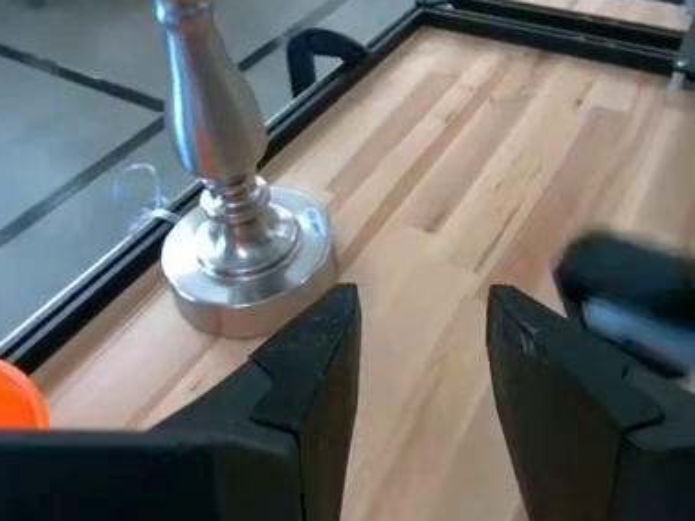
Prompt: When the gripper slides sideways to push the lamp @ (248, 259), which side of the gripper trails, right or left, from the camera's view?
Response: Right.

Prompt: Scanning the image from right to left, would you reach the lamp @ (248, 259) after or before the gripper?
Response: After.

